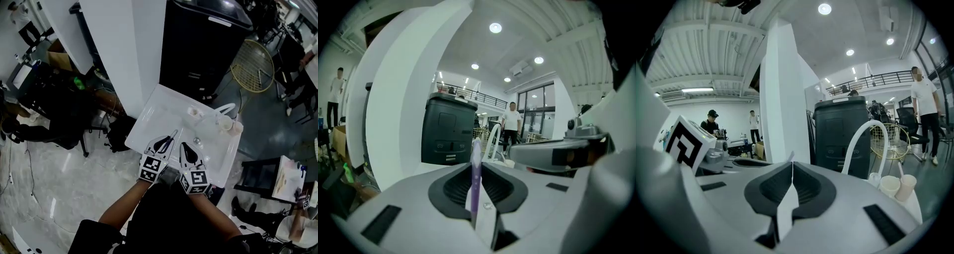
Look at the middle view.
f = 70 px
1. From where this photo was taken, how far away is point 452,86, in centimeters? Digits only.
524.6
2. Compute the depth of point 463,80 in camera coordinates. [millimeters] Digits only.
5317
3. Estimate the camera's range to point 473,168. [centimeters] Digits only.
10.4
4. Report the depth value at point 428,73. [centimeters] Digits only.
30.2
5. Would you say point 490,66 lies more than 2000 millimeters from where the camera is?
yes
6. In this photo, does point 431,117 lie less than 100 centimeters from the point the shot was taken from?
yes
